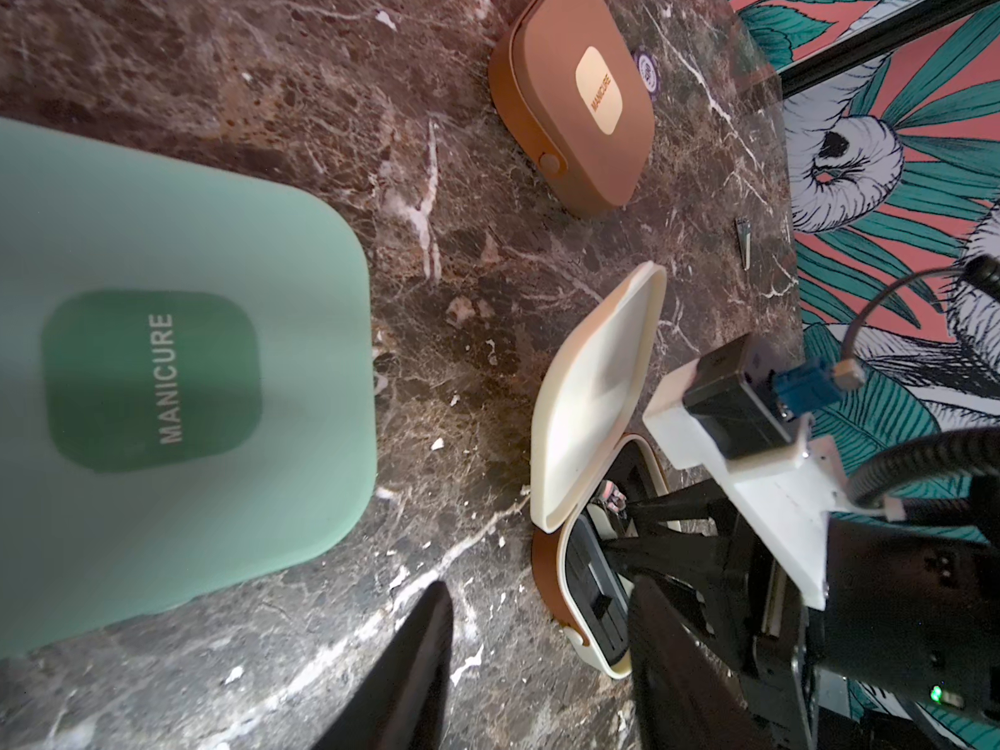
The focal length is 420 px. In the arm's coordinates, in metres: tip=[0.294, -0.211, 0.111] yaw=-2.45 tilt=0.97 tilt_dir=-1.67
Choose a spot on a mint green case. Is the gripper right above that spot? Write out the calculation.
Mint green case: pixel (139, 386)
Going straight down, the gripper lands at: (356, 532)
Offset right in the image ≈ -0.066 m
Offset up in the image ≈ 0.046 m
Image right, in the arm's axes = (cos(yaw), sin(yaw)) = (cos(-2.45), sin(-2.45)) = (-0.770, -0.638)
Image up, in the arm's axes = (-sin(yaw), cos(yaw)) = (0.638, -0.770)
Move = offset right × image right + offset up × image up = -0.066 × (-0.770, -0.638) + 0.046 × (0.638, -0.770) = (0.080, 0.007) m
Goal = tip + move = (0.294, -0.211) + (0.080, 0.007) = (0.374, -0.204) m
Length of the move = √(0.080² + 0.007²) = 0.080 m
Lined up (within 0.02 m)? 0.080 ≥ 0.02, so no
